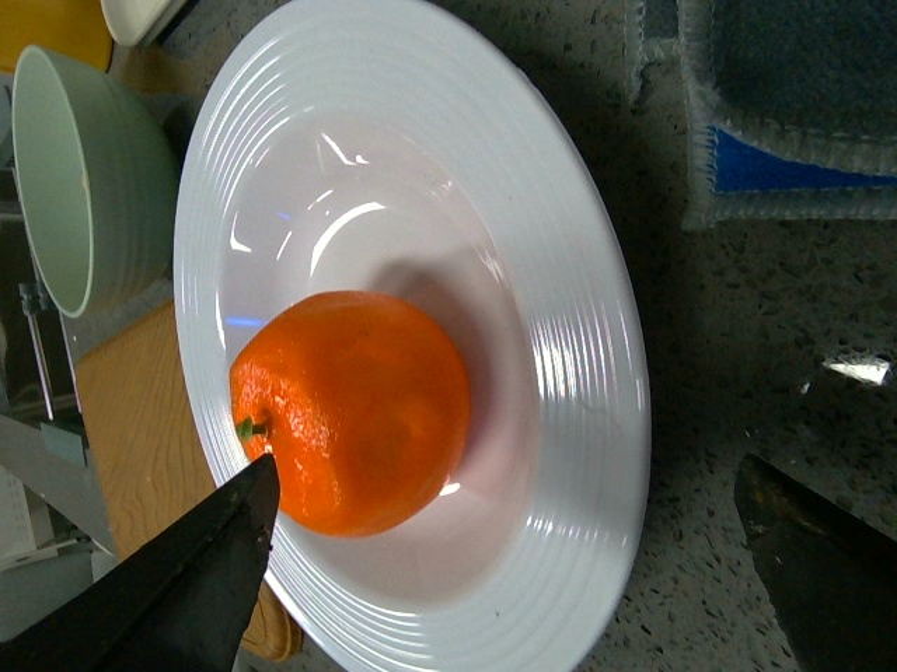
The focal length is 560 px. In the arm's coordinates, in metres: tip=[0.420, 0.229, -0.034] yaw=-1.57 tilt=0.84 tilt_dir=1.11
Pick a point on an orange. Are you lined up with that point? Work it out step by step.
Orange: at (351, 385)
Spot straight below the gripper: (580, 430)
Error right in the image ~ -0.054 m
Error up in the image ~ 0.003 m
Image right, in the arm's axes = (cos(yaw), sin(yaw)) = (cos(-1.57), sin(-1.57)) = (0.001, -1.000)
Image up, in the arm's axes = (-sin(yaw), cos(yaw)) = (1.000, 0.001)
Move = error right * image right + error up * image up = -0.054 * (0.001, -1.000) + 0.003 * (1.000, 0.001) = (0.003, 0.054) m
New position = tip + move = (0.420, 0.229) + (0.003, 0.054) = (0.423, 0.283) m
Length of the move = sqrt(0.003**2 + 0.054**2) = 0.054 m
Lined up (within 0.02 m)? 0.054 >= 0.02, so no
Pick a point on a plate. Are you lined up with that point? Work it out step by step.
Plate: at (372, 150)
Spot straight below the gripper: (580, 430)
Error right in the image ~ -0.082 m
Error up in the image ~ 0.066 m
Image right, in the arm's axes = (cos(yaw), sin(yaw)) = (cos(-1.57), sin(-1.57)) = (0.001, -1.000)
Image up, in the arm's axes = (-sin(yaw), cos(yaw)) = (1.000, 0.001)
Move = error right * image right + error up * image up = -0.082 * (0.001, -1.000) + 0.066 * (1.000, 0.001) = (0.066, 0.082) m
New position = tip + move = (0.420, 0.229) + (0.066, 0.082) = (0.486, 0.311) m
Length of the move = sqrt(0.066**2 + 0.082**2) = 0.105 m
Lined up (within 0.02 m)? 0.105 >= 0.02, so no
